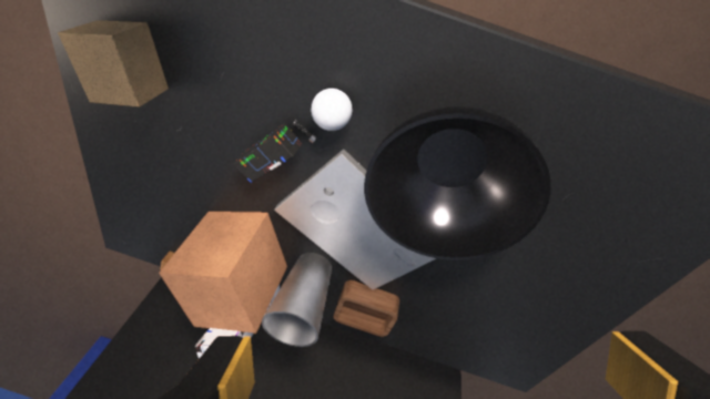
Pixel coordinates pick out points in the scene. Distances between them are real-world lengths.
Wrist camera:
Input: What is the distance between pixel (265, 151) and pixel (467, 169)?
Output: 0.21 metres
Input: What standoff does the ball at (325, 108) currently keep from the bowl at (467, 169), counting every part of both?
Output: 0.04 metres
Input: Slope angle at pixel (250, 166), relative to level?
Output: 0°
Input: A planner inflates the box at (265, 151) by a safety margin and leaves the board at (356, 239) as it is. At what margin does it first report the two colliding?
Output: 0.04 metres
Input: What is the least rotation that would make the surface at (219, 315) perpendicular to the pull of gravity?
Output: 0°
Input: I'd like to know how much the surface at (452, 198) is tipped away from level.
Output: 38°
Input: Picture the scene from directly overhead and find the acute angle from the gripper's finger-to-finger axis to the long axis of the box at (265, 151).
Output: 36°
